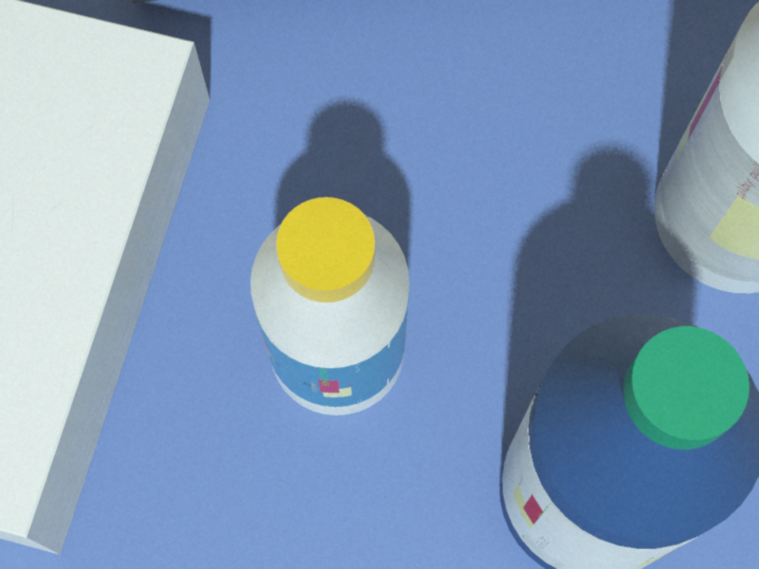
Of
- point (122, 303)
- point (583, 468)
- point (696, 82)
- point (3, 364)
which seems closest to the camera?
point (583, 468)

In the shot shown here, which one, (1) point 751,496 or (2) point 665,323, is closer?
(2) point 665,323

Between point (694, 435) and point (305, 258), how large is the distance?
0.431 feet

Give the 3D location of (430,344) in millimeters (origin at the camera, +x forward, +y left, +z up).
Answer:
(535, -20, -24)

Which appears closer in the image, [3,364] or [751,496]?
[3,364]

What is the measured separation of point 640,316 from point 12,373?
219 millimetres

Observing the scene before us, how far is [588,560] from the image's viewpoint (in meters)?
0.45

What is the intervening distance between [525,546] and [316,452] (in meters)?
0.09

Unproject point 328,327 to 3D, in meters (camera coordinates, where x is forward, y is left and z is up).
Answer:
(0.433, 0.016, -0.014)

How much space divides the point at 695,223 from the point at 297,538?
0.19 metres

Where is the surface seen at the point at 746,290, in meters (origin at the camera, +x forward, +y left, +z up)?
(0.538, -0.145, -0.002)

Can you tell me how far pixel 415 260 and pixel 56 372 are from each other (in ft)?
0.49

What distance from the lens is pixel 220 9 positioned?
0.58m

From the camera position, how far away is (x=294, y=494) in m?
0.52

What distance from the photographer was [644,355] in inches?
13.83

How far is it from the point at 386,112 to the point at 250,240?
3.09 inches

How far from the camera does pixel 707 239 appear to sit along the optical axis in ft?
1.67

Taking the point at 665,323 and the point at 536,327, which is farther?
the point at 536,327

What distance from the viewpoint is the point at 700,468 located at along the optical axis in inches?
14.60

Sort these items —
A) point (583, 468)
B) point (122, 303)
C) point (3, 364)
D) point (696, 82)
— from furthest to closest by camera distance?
point (696, 82)
point (122, 303)
point (3, 364)
point (583, 468)

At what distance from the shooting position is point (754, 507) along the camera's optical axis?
516 millimetres

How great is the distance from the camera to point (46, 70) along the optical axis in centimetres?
51.2

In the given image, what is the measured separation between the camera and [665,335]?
0.35 m
